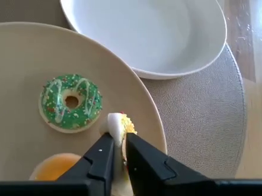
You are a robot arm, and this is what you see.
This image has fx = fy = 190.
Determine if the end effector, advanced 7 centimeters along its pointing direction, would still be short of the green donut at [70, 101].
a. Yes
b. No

b

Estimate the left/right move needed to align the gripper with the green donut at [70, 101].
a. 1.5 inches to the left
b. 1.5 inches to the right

a

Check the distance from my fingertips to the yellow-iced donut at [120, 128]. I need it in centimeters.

1.0 centimeters

